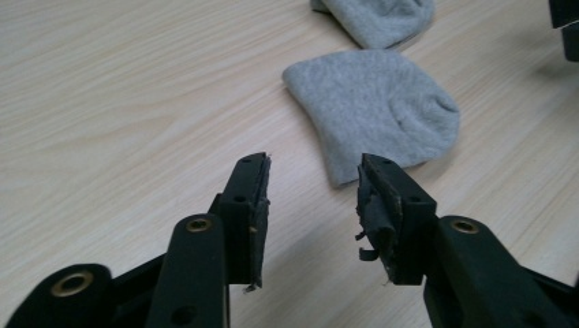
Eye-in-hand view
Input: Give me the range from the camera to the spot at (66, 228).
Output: 12.8 cm
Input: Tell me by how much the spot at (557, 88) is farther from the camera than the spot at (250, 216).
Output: 12.1 cm
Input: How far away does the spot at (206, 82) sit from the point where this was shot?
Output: 18.5 cm
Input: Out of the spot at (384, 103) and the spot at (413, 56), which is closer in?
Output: the spot at (384, 103)
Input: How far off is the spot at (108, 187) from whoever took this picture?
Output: 14.0 cm
